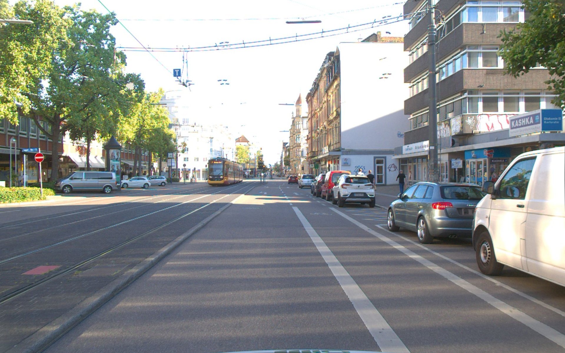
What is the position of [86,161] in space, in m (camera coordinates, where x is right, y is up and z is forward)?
(-27.35, 1.58, 64.77)

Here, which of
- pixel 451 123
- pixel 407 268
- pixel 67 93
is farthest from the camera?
pixel 67 93

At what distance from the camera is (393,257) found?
9.08m

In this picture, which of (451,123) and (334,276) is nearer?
(334,276)

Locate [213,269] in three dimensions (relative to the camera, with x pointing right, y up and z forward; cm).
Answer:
(-119, -148, 769)

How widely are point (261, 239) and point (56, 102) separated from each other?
3817 centimetres

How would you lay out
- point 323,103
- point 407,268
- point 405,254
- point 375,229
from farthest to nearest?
1. point 323,103
2. point 375,229
3. point 405,254
4. point 407,268

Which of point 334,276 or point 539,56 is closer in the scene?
point 334,276

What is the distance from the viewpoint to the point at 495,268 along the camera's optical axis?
7.47 metres

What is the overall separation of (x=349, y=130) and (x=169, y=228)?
4276 centimetres

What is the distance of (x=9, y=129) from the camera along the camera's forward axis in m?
45.3

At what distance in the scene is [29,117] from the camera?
42.5 meters

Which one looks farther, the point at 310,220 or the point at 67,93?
the point at 67,93

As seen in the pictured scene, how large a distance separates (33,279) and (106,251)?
2.58m

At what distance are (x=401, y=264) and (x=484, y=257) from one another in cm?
138

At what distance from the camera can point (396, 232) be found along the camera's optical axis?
13464 millimetres

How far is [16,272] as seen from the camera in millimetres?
7048

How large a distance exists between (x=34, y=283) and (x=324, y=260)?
471cm

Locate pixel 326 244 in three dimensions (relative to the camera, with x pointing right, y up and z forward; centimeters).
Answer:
(90, -152, 1072)

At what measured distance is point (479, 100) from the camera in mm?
33385

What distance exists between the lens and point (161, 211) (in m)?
19.3

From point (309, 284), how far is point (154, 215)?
11.8m

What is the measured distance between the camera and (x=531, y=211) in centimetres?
639
